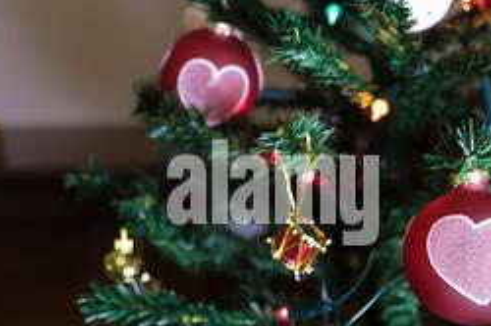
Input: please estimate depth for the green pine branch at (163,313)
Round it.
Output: Approximately 50 centimeters.
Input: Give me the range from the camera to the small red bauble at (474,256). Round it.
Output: Approximately 40 centimeters.
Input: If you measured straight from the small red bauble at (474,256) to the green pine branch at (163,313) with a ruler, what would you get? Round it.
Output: Approximately 18 centimeters.
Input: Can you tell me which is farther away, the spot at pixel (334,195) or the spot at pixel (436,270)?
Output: The spot at pixel (334,195).
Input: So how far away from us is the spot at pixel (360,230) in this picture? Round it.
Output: Approximately 51 centimeters.
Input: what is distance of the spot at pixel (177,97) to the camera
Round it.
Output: Approximately 51 centimeters.
